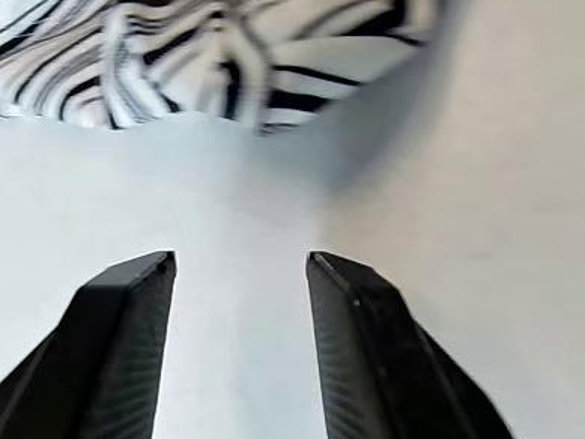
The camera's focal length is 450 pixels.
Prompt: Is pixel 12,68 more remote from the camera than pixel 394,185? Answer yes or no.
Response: Yes

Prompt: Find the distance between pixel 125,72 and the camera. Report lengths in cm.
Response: 12.5cm or so.

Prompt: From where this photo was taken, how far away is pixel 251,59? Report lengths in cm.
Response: Depth: 10.3cm.

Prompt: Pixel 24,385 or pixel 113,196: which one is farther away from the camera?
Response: Pixel 113,196, I'd say.

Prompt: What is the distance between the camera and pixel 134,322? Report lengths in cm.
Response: I'd say 6.7cm.

